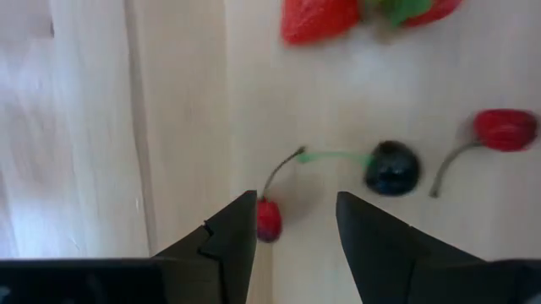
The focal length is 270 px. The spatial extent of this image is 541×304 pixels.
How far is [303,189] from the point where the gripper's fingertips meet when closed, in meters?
0.034

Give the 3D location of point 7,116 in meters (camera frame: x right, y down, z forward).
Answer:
(-0.145, -0.021, 0.149)

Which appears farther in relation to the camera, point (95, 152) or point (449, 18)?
point (95, 152)

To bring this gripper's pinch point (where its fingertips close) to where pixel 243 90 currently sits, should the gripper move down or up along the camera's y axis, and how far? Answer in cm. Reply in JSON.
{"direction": "up", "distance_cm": 5.1}

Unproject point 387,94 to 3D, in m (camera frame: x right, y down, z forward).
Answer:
(0.055, -0.029, 0.130)

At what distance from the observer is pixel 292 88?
0.439 feet

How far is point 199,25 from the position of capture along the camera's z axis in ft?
0.433

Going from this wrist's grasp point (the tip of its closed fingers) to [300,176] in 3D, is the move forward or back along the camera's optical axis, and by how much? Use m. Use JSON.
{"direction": "forward", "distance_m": 0.032}

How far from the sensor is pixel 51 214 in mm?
158

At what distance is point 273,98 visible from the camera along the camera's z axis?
135 mm

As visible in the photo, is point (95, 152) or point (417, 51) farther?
point (95, 152)

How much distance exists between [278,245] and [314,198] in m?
0.033

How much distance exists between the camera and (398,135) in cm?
13.4

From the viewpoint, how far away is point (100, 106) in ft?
0.471

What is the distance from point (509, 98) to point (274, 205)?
122 mm

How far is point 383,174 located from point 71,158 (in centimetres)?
16.3

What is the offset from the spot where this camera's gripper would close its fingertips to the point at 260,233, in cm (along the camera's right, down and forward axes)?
(-1.6, 1.9, 2.2)

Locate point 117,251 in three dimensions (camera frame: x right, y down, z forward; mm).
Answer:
(-90, 56, 159)

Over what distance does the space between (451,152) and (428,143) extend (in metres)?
0.012

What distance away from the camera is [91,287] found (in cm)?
3.6

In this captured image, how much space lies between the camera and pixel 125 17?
0.134 metres

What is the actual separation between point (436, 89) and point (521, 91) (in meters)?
0.038

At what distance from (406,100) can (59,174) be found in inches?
7.43

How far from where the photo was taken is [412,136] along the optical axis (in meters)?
0.133
